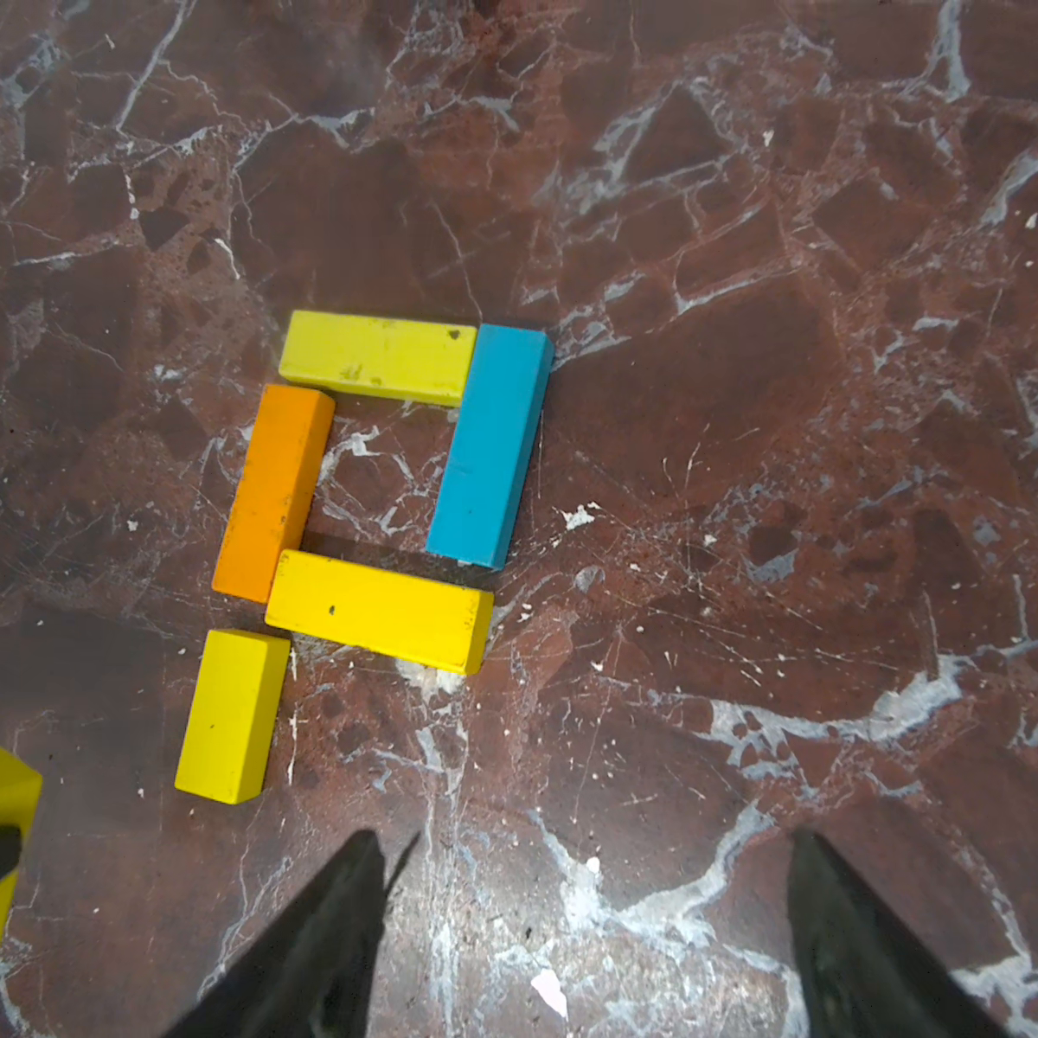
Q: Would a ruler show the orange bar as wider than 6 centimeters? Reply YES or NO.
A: NO.
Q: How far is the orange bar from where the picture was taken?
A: About 25.0 centimeters.
